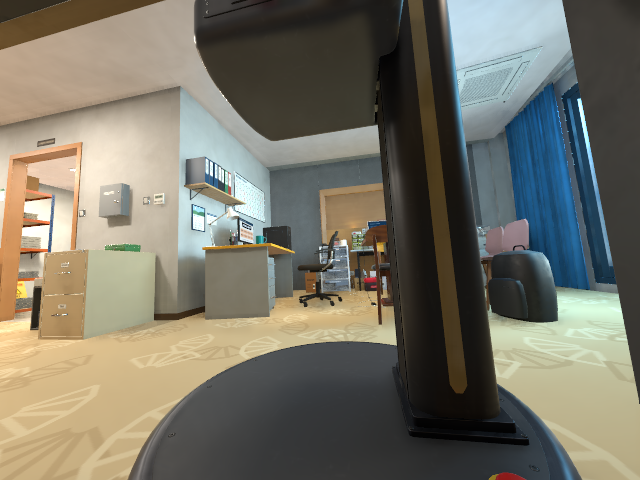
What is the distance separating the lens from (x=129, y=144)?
2720 millimetres

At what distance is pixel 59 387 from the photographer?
1029 millimetres

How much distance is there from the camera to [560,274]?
310.6cm

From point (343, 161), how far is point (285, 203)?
1.517 m

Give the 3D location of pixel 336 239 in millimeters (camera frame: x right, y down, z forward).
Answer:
(332, -10, 4653)

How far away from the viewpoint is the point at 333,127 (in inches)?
21.05

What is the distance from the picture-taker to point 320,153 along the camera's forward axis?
14.598 feet

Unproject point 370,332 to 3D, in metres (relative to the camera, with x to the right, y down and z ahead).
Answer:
(0.349, 0.639, 1.597)

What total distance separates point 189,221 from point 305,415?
2775 mm

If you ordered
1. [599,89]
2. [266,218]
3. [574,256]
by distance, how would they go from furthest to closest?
[266,218] → [574,256] → [599,89]

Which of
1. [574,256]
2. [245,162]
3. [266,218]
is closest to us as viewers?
[574,256]

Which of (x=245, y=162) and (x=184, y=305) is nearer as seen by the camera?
(x=184, y=305)

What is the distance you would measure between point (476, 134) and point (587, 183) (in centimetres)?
179.6

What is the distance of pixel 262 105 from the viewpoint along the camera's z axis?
450 millimetres

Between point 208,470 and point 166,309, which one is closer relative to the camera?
point 208,470

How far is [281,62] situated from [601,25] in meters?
0.355

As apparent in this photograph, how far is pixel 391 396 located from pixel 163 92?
11.872ft

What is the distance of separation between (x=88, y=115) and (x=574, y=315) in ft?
17.681

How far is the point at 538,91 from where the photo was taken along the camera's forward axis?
10.554ft

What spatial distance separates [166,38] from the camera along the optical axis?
212.1 cm

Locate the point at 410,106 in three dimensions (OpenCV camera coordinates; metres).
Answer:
(0.135, -0.199, 0.345)

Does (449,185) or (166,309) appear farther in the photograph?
(166,309)

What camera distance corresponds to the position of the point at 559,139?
2965mm
